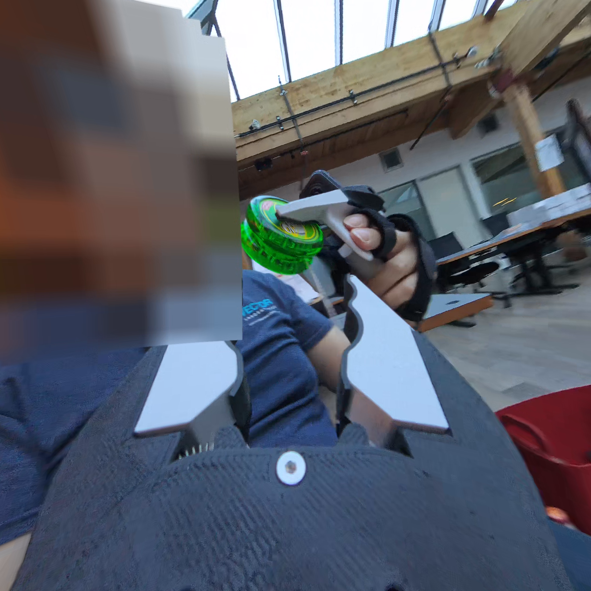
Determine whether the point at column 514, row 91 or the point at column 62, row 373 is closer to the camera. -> The point at column 62, row 373.
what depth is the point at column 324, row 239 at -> 0.8 ft.
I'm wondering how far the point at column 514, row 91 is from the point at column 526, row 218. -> 8.1 ft.
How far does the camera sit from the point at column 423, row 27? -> 12.9 ft.
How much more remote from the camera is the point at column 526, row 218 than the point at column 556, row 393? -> 6.5 ft.
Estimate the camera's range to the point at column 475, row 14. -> 12.9 ft.
